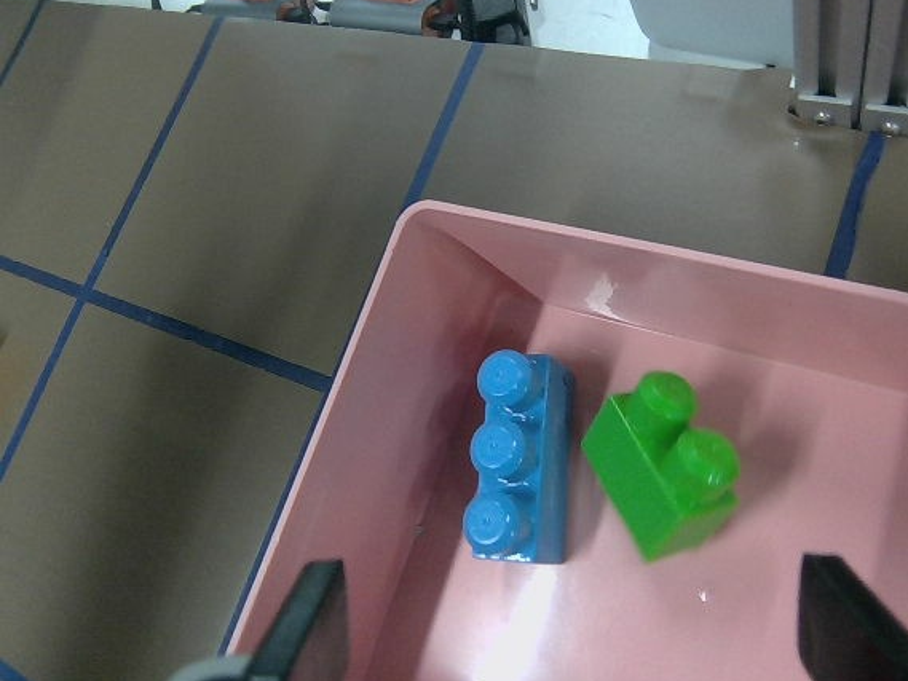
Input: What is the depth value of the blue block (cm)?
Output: Roughly 31.8 centimeters
